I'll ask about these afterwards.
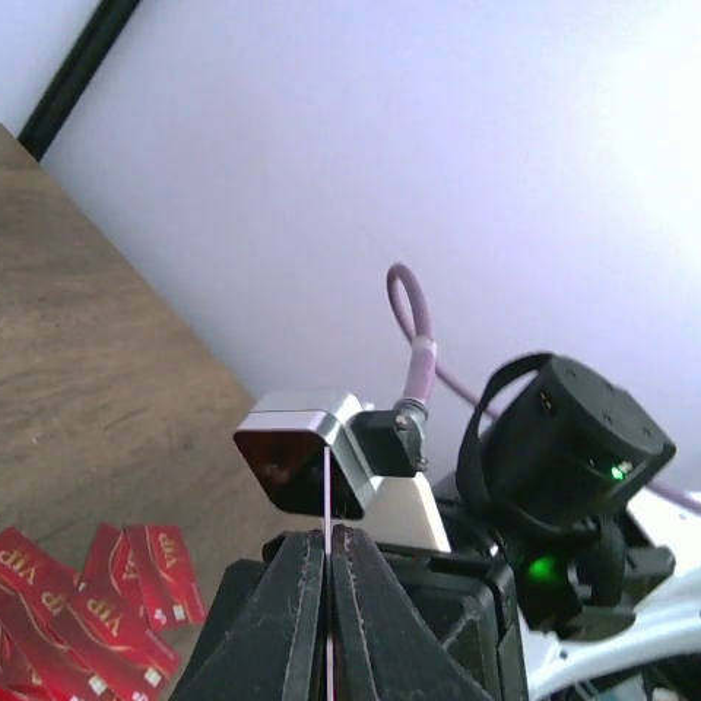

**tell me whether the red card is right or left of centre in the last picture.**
left

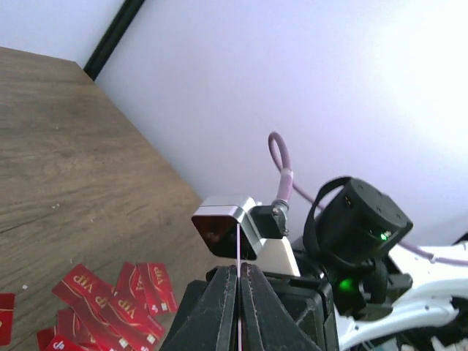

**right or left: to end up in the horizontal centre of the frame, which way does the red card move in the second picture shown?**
right

